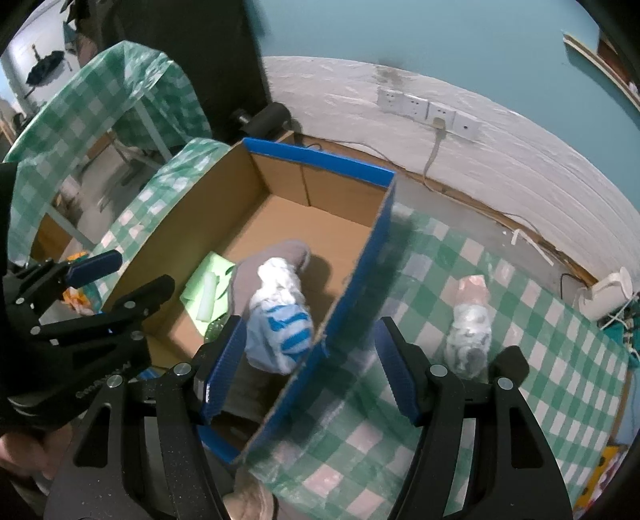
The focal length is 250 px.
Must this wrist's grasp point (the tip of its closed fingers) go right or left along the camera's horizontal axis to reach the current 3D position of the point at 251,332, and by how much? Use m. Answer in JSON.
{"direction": "left", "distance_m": 0.043}

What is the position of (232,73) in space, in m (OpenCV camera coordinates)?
(-0.288, -0.694, 0.698)

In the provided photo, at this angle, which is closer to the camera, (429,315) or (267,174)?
(429,315)

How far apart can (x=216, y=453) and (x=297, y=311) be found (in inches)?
4.99

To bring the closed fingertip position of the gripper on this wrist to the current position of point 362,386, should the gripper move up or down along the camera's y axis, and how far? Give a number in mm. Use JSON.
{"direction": "down", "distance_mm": 96}

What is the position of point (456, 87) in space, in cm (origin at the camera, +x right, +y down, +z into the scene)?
(41.4, -48.3, 47.8)

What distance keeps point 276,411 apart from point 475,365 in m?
0.205

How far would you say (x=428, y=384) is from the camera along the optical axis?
0.069 metres

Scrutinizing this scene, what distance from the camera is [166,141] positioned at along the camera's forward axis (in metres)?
0.550

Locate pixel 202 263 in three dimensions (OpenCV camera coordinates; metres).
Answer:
(-0.158, 0.006, 0.340)

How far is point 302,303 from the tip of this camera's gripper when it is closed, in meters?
0.057

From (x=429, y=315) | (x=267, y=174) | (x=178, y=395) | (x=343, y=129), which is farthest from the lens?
(x=343, y=129)

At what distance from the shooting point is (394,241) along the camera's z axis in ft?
1.053

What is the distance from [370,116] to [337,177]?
2.094 ft

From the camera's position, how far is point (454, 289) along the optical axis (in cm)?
27.2

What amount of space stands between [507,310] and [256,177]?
426 mm

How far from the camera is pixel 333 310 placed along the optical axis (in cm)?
17.5

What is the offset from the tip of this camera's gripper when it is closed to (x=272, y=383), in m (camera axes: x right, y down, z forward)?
(-0.033, 0.070, 0.062)

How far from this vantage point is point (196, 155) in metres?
0.474

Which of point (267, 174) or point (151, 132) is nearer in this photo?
point (267, 174)

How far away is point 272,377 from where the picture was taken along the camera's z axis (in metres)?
0.192

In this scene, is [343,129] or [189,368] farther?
[343,129]

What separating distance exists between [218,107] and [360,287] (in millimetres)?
864

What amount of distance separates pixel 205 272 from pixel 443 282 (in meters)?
0.321

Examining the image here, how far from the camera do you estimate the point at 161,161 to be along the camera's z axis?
733 mm

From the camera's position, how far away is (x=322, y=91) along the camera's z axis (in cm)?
76.7

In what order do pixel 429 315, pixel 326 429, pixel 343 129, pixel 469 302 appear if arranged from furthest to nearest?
pixel 343 129
pixel 429 315
pixel 469 302
pixel 326 429
